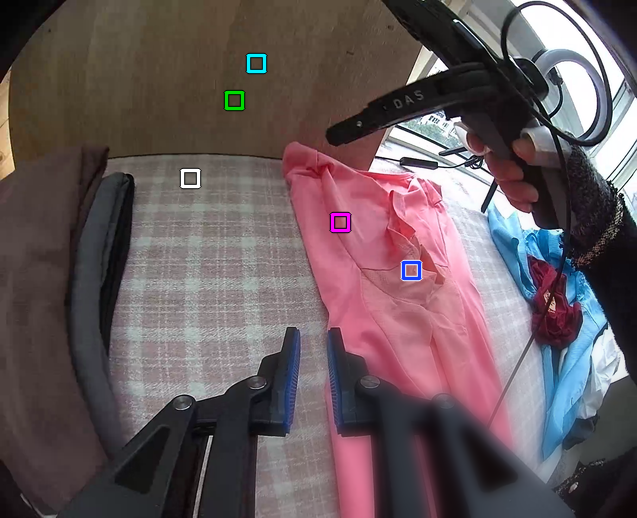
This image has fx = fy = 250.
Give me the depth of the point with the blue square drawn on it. 22 cm from the camera.
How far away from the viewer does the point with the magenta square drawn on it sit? I'd say 23 cm.
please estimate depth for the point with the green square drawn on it The point with the green square drawn on it sits about 18 cm away.
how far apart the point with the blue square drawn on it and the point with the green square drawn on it About 23 cm.
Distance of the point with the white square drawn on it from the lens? I'd say 21 cm.
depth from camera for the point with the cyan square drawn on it Around 15 cm.
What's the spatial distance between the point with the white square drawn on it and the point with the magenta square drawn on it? Approximately 16 cm.
